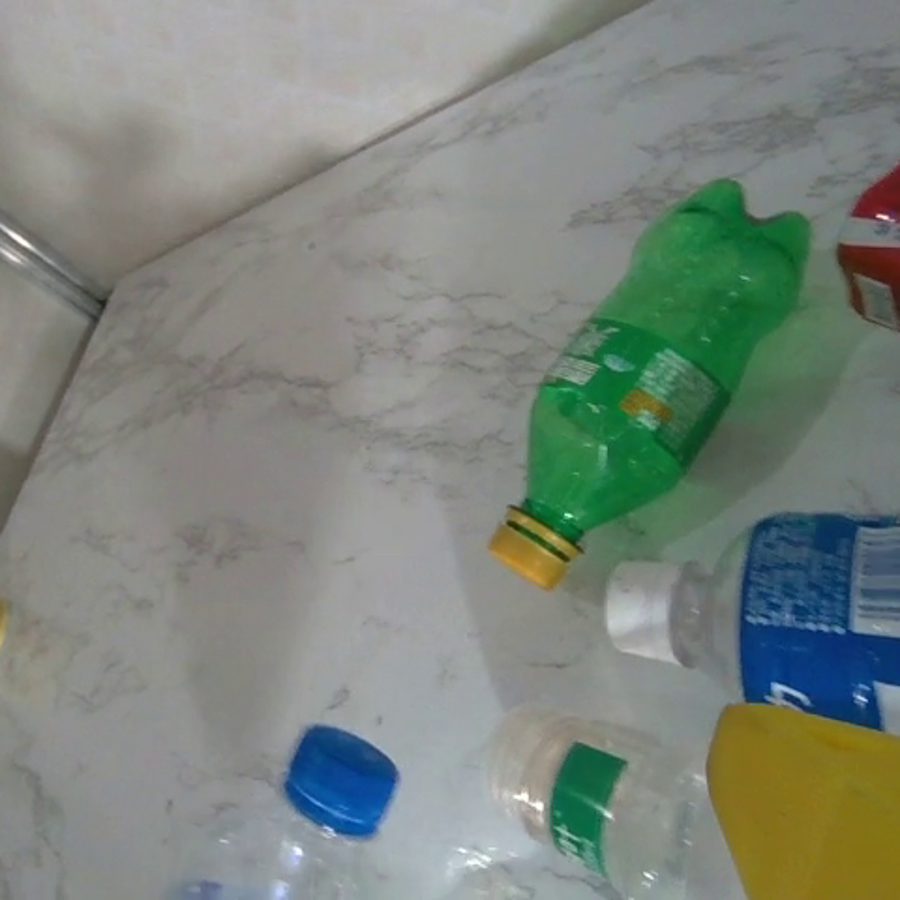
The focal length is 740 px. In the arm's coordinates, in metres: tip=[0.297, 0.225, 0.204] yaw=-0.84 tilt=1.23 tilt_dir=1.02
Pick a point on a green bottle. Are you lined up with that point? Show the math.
Green bottle: pixel (653, 394)
Going straight down, the gripper lands: below the picture
Offset right in the picture ≈ 0.027 m
Offset up in the picture ≈ 0.145 m
Picture right, in the arm's axes = (cos(yaw), sin(yaw)) = (cos(-0.84), sin(-0.84)) = (0.667, -0.745)
Picture up, in the arm's axes = (-sin(yaw), cos(yaw)) = (0.745, 0.667)
Move = offset right × picture right + offset up × picture up = 0.027 × (0.667, -0.745) + 0.145 × (0.745, 0.667) = (0.126, 0.077) m
Target = tip + move = (0.297, 0.225) + (0.126, 0.077) = (0.423, 0.302) m
Distance to move = √(0.126² + 0.077²) = 0.148 m
Lined up (within 0.02 m)? 0.148 ≥ 0.02, so no
